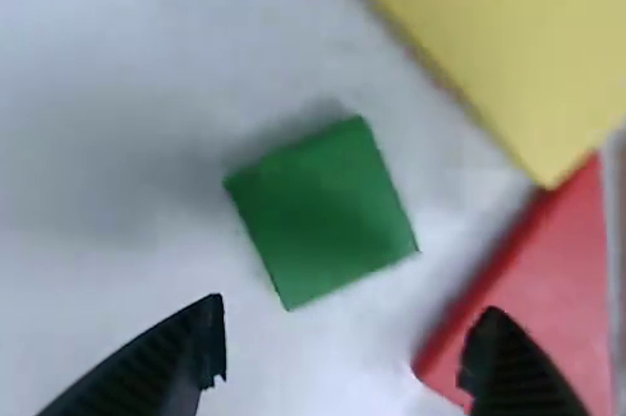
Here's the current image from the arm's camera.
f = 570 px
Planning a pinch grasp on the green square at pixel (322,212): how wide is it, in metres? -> 0.035 metres.
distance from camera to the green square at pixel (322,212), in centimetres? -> 13.4 centimetres.
